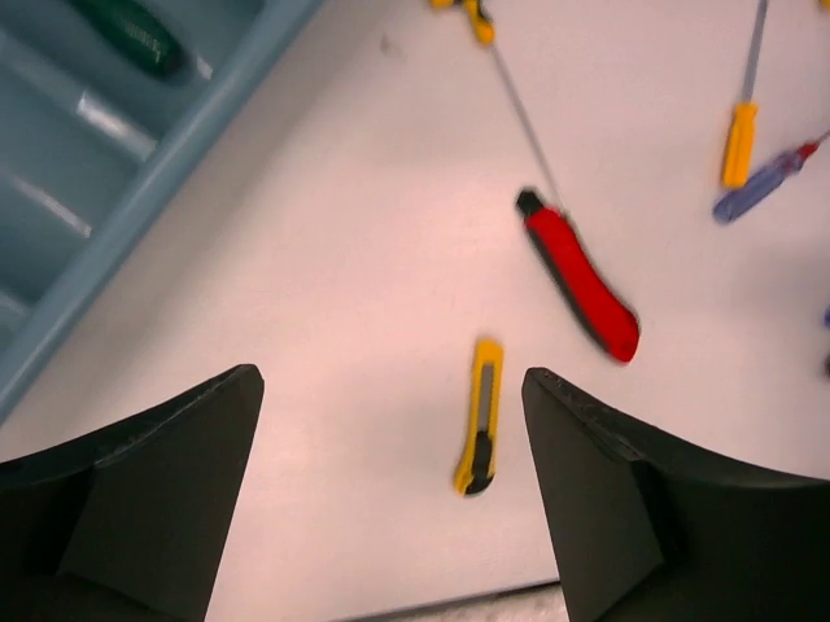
To push the yellow utility knife near (479, 417) toward the green screwdriver near (131, 31), which side of the yellow utility knife near (479, 417) does my hand go on, left or right, from the camera's view?
=> right
If a sheet slid horizontally across the camera's lens and covered the red utility knife near (577, 275) before the green screwdriver near (131, 31), which side did it come in from, left or right?
=> right
Ranking the objects by how close they appear to the image's bottom edge, closest first, does the yellow utility knife near (479, 417) rank above the red utility knife near (577, 275)?
=> yes
If the yellow utility knife near (479, 417) were moved to the opposite side of the gripper, would it then be to the right of the gripper from the camera's view?
=> no
Reading the photo as a north-up map, which of the yellow utility knife near (479, 417) or the green screwdriver near (131, 31) would you reach first when walking in from its northern edge?
=> the green screwdriver
